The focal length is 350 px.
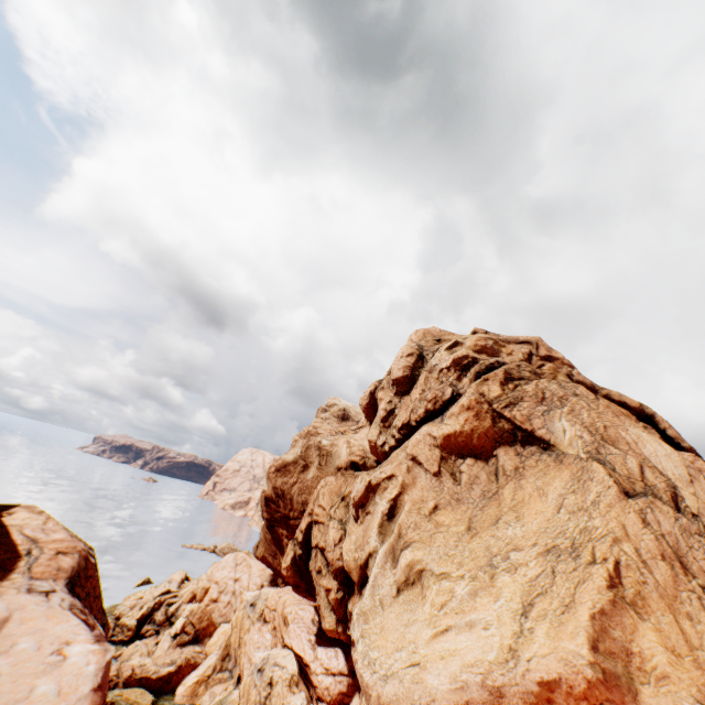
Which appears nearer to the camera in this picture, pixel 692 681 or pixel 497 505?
pixel 692 681

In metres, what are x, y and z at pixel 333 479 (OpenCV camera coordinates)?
(-1.35, 8.92, 24.70)

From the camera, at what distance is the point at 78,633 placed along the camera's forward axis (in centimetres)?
1595

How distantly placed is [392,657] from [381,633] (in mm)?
992

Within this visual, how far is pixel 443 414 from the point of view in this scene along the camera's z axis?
22.3 meters

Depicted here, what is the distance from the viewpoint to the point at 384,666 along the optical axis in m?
12.3

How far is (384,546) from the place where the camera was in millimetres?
16484

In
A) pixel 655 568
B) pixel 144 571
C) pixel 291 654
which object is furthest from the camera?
pixel 144 571

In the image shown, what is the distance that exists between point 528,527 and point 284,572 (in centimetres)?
1570

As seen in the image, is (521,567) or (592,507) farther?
(592,507)

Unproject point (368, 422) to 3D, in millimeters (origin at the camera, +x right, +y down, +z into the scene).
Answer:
(1546, 6772, 34125)

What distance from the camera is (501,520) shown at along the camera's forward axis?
17.0 m

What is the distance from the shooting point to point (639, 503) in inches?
650

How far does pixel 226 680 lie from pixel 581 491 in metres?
37.9

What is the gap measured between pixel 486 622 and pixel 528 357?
72.3 feet

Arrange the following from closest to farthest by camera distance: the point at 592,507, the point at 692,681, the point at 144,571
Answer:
the point at 692,681 → the point at 592,507 → the point at 144,571

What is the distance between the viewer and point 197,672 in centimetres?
3388

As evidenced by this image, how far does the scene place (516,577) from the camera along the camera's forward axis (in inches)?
564

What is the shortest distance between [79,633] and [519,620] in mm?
18925

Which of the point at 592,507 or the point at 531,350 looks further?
the point at 531,350

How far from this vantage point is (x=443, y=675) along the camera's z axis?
1165 centimetres

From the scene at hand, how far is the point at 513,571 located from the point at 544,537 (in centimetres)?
224

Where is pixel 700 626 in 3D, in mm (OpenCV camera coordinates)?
(12833, 10107, 13016)
